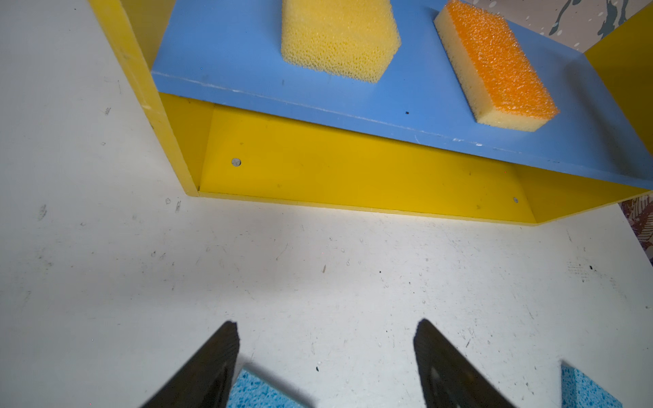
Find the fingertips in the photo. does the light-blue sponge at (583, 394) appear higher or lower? In the photo, the light-blue sponge at (583, 394) appears lower than the fingertips.
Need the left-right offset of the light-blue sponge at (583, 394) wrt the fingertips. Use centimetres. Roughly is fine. 31 centimetres to the right, roughly.
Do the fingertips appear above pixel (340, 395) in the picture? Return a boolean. True.
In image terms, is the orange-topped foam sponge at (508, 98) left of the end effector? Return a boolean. False
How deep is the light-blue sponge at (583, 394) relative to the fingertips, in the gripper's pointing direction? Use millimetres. 83 millimetres along the approach axis.
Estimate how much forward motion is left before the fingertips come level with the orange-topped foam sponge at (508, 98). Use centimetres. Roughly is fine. Approx. 12 centimetres.
